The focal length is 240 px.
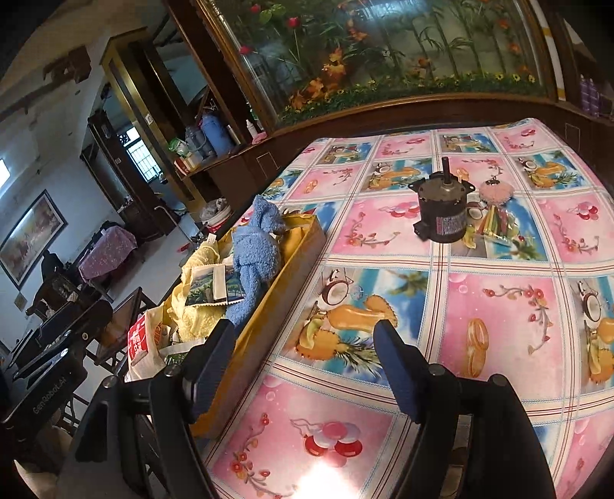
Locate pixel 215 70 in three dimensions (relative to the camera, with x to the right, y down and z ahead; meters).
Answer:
(-0.612, -1.308, 1.149)

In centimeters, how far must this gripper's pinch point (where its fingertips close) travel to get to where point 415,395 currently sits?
7.5

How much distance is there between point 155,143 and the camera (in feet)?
5.564

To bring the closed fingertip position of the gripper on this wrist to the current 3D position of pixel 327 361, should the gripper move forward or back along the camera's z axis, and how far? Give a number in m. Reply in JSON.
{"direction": "forward", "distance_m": 0.068}

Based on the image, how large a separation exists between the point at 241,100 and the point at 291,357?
5.675 feet

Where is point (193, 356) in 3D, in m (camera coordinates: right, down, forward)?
(-0.045, 0.039, 0.083)

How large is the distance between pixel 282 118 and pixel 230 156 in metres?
0.431

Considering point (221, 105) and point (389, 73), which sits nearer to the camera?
point (389, 73)

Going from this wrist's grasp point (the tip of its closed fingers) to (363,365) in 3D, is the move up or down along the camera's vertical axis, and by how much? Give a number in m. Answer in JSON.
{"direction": "down", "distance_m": 0.052}

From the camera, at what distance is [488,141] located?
0.343m

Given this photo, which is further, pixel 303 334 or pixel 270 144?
pixel 270 144

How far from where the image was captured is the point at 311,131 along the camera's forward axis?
1.265m

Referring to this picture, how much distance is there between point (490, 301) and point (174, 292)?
36.1cm

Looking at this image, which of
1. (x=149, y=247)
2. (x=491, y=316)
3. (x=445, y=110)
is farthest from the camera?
(x=149, y=247)

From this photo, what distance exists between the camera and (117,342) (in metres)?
0.886

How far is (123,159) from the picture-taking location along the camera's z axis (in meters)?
2.539

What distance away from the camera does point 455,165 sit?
32.9cm

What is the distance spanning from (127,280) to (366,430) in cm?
379.4

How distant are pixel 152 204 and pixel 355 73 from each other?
11.090 ft

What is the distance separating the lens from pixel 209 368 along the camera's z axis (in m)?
0.079

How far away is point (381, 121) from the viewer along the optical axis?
1.050m

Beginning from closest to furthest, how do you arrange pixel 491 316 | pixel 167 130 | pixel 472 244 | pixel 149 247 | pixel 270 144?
1. pixel 491 316
2. pixel 472 244
3. pixel 270 144
4. pixel 167 130
5. pixel 149 247

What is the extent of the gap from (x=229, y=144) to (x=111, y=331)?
149.8 cm

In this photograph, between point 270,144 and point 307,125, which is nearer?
point 307,125

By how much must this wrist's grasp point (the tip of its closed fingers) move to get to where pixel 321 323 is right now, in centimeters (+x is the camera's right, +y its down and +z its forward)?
(1.6, 2.6, 10.1)

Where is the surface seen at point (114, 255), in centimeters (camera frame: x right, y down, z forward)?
(-275.7, -7.7, 263.3)

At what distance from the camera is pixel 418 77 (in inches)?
32.92
